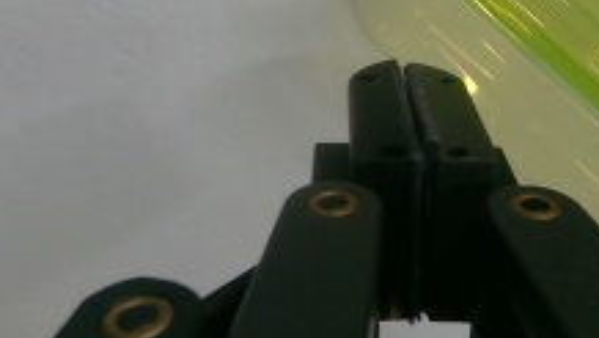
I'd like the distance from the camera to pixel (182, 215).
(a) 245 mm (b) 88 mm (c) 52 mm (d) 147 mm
d
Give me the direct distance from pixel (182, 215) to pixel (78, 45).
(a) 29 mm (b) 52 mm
b
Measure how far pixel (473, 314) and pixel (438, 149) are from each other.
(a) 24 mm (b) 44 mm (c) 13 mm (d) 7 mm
a
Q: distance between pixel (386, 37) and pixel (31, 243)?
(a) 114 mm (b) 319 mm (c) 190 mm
a
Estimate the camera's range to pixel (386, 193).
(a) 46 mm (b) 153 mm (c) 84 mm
c
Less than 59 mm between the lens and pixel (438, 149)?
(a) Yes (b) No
b
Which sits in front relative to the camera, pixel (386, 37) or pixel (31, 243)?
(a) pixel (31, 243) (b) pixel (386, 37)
a
